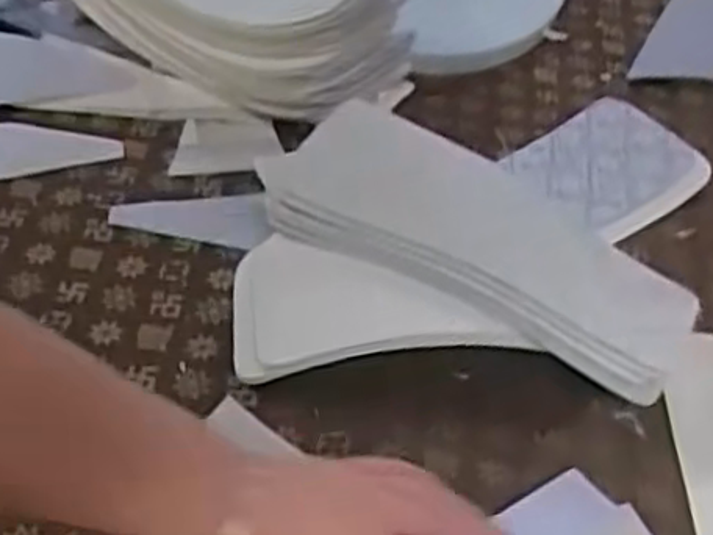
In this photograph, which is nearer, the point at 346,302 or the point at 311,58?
the point at 346,302

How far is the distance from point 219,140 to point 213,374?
0.237 meters

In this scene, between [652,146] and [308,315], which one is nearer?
[308,315]

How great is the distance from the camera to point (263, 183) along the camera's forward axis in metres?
0.774

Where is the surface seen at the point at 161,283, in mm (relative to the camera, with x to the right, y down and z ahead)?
(-138, 12, 716)

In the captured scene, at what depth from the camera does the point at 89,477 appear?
402 mm

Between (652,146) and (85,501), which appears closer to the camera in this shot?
(85,501)

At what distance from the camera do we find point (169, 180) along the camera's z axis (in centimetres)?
78.7

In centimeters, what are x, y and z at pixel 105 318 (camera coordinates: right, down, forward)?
(-17.1, 3.5, 68.5)

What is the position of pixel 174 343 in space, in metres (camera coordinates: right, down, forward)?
(-0.122, 0.051, 0.676)

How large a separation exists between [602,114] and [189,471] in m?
0.579

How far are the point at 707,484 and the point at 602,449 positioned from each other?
0.217ft

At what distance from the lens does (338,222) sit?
68.0 centimetres

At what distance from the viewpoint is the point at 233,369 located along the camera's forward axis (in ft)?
2.137

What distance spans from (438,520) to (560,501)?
11.2 cm

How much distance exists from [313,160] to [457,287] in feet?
0.532

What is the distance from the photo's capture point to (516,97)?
92.6 centimetres

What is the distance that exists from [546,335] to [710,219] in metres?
0.269

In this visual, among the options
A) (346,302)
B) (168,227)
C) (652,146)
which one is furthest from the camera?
(652,146)

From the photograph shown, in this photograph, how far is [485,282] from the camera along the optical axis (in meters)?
0.640

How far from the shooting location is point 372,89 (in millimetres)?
856

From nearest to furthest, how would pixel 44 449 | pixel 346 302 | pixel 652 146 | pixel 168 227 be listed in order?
pixel 44 449 → pixel 346 302 → pixel 168 227 → pixel 652 146

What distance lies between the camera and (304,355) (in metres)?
0.631
